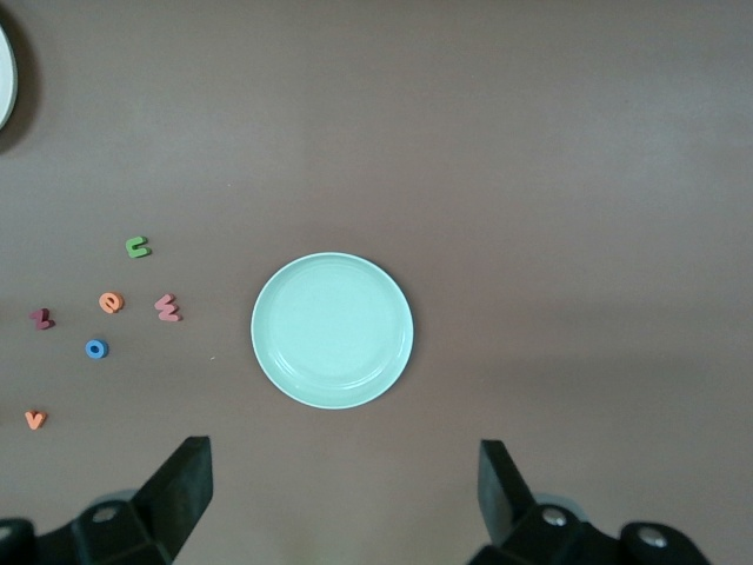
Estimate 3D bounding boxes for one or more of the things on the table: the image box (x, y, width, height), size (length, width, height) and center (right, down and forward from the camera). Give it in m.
1. turquoise plate: [251, 253, 162, 157], [0.194, 0.193, 0.020], [-0.055, 0.062, 0.574] m

